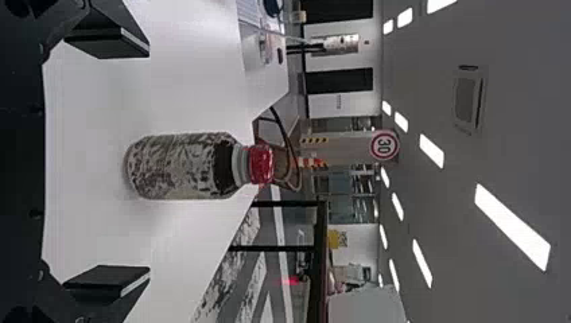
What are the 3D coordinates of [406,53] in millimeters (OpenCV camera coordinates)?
(2549, -2349, 6362)

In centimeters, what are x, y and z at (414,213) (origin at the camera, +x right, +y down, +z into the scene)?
(262.7, 111.9, 614.4)

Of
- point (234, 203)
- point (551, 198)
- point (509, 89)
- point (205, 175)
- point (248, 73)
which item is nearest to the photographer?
point (205, 175)

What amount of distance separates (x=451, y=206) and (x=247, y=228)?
303.3cm

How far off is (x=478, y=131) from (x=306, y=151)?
407.6 centimetres

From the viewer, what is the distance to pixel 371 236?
966.1cm

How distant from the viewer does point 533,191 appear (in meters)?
2.55

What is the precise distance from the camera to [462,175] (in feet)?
12.83

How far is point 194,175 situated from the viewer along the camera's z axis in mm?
258

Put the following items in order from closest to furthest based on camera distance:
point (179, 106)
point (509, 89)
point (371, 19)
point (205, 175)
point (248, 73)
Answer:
point (205, 175), point (179, 106), point (248, 73), point (509, 89), point (371, 19)

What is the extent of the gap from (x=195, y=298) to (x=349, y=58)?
29.624 feet

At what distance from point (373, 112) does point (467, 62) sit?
18.064ft

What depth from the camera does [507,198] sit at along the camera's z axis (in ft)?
9.66

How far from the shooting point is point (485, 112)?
3255 mm

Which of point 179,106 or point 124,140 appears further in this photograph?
point 179,106

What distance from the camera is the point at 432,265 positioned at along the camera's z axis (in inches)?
202.83

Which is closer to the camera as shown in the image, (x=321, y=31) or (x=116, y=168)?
(x=116, y=168)

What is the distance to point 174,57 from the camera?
369 mm

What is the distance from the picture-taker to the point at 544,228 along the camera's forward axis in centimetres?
245.3

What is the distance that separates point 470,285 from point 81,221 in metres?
4.73

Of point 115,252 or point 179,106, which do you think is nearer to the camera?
point 115,252

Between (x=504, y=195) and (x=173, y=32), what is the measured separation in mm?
3549

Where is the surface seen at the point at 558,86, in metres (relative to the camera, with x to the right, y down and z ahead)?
(2.067, -0.567, 2.234)
